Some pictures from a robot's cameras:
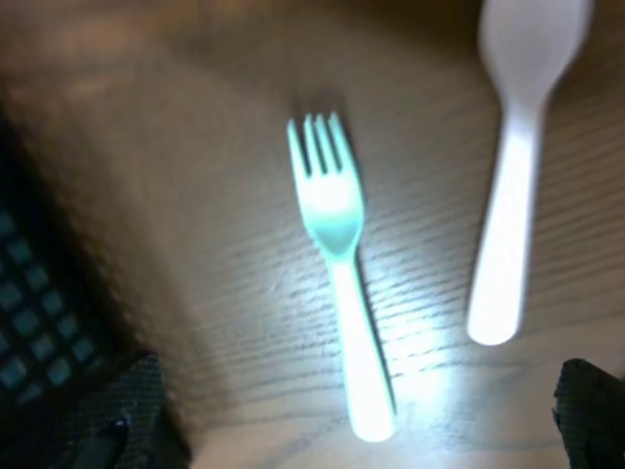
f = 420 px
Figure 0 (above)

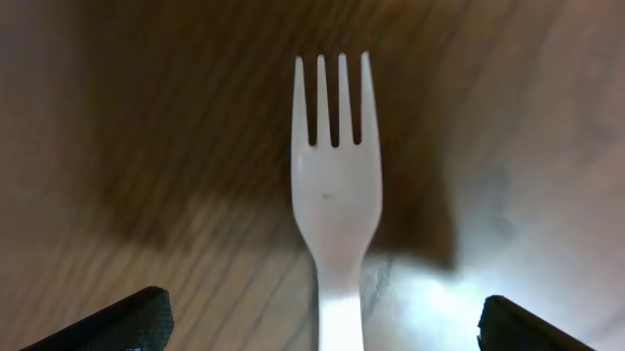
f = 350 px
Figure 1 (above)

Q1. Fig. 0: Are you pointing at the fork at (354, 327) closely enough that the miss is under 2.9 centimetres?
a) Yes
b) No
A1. b) No

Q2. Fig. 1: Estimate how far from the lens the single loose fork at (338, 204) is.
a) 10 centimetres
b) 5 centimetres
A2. a) 10 centimetres

